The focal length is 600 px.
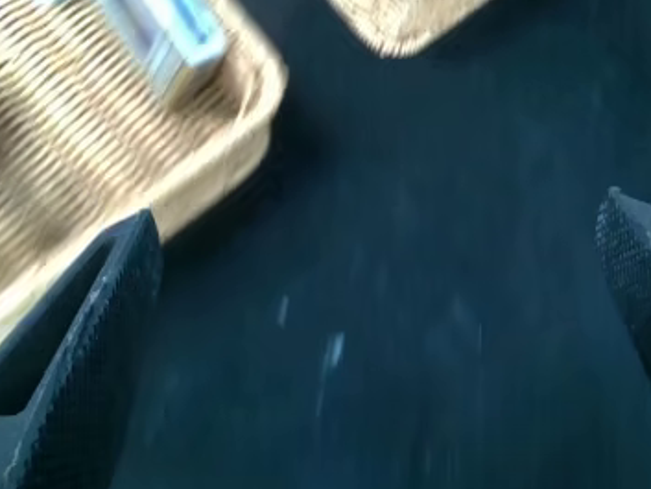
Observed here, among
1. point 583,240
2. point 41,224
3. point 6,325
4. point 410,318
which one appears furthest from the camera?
point 583,240

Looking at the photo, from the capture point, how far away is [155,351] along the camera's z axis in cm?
29.4

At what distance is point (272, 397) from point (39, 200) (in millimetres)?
150

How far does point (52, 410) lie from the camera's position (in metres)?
0.076

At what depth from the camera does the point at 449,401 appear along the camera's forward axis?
0.311 metres

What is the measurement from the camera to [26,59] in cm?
30.6

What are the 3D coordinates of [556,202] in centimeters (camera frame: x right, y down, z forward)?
(13.7, -2.5, 35.1)

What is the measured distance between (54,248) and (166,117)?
3.44 inches

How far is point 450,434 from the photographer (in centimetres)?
30.7

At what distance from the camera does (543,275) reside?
33.9 cm

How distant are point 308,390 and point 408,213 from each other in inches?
4.34

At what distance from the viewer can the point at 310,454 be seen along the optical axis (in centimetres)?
29.2

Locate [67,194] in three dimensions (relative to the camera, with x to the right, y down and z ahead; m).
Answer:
(-0.128, -0.025, 0.295)

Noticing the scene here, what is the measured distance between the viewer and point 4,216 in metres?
0.288

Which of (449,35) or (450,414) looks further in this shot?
(449,35)

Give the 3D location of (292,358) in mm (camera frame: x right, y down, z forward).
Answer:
(-17, 57, 300)

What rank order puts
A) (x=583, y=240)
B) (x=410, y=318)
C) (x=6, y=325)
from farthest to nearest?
(x=583, y=240)
(x=410, y=318)
(x=6, y=325)

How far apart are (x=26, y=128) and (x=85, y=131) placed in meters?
0.028

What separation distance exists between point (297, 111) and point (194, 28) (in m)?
0.082

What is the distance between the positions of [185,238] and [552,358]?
0.209 m

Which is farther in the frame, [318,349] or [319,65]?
[319,65]

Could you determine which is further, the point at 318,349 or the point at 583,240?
the point at 583,240

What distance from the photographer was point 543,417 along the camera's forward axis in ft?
1.047
